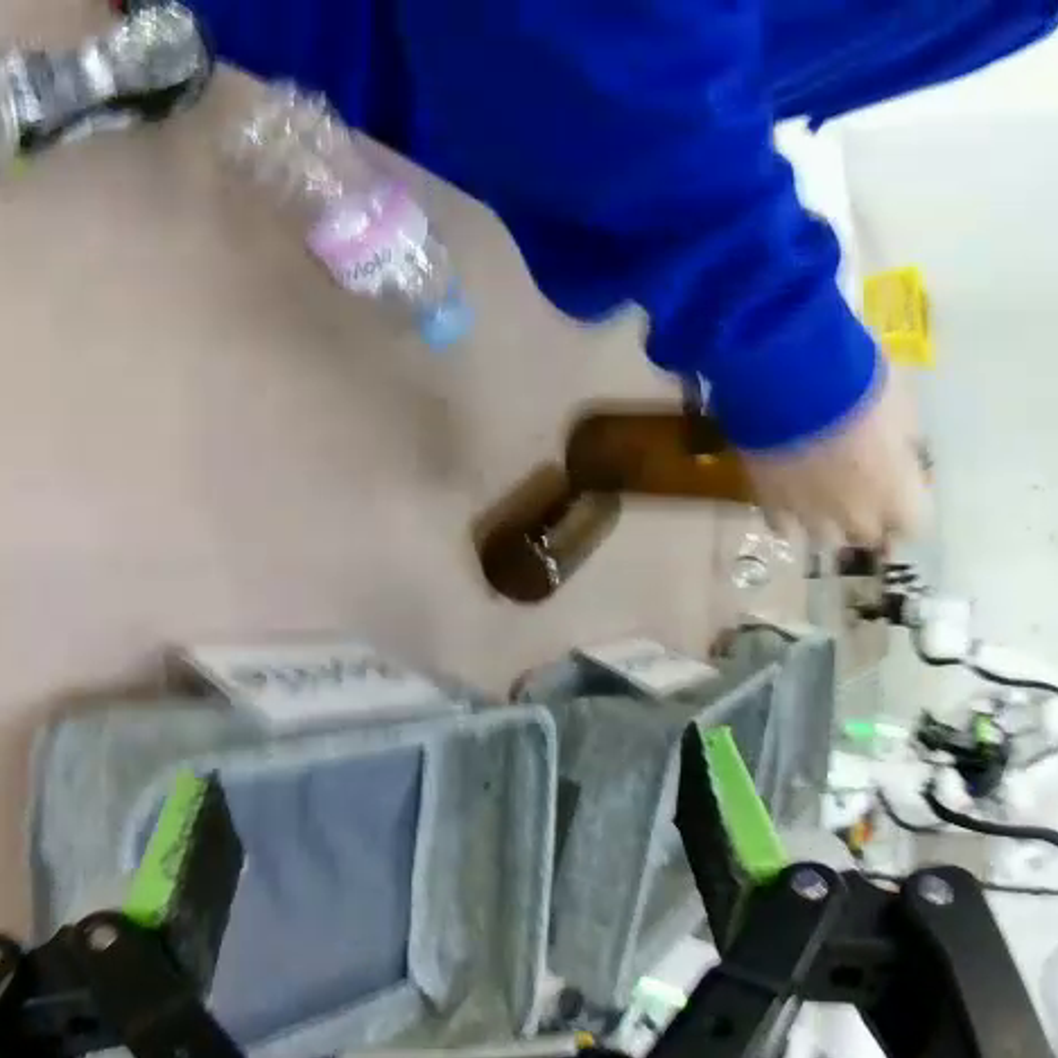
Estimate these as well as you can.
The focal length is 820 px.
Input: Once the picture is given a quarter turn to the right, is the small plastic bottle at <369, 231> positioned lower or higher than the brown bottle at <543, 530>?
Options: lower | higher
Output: higher
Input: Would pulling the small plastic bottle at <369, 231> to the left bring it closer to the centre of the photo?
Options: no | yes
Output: no
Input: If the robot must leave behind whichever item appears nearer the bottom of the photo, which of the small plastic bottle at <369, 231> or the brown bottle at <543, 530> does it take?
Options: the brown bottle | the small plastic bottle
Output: the small plastic bottle
